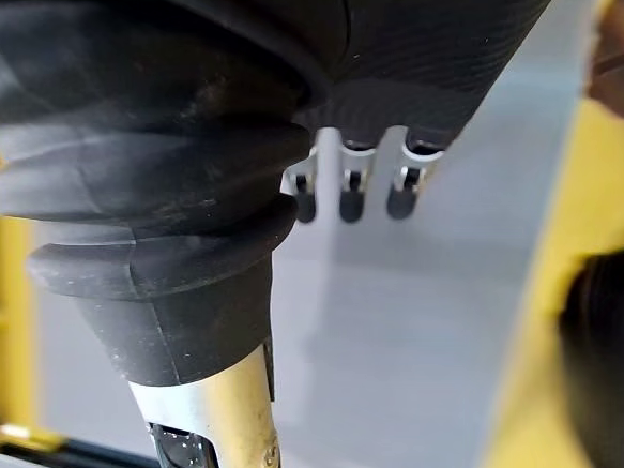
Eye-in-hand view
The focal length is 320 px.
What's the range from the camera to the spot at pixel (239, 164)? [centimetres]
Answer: It's roughly 5.5 centimetres from the lens.
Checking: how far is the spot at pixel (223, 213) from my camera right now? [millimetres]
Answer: About 61 millimetres.
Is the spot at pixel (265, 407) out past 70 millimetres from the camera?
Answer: yes
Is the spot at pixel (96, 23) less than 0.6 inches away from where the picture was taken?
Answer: no
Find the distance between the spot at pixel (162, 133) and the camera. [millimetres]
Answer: Somewhere near 49 millimetres.
